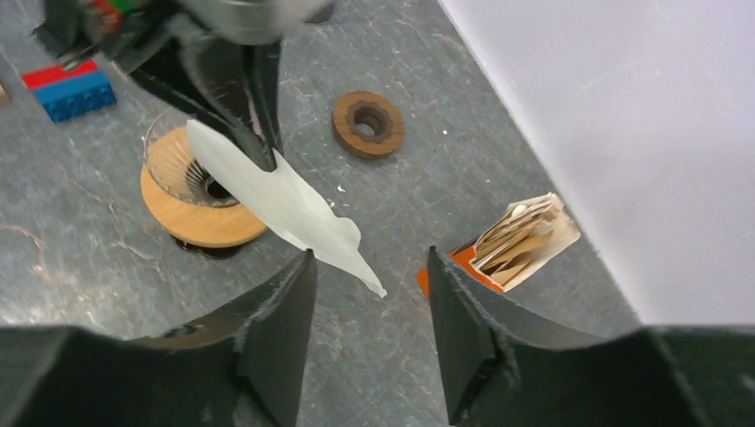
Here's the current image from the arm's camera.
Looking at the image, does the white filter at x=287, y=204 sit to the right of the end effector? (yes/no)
No
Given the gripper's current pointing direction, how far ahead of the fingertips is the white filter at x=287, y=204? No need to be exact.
0.06 m
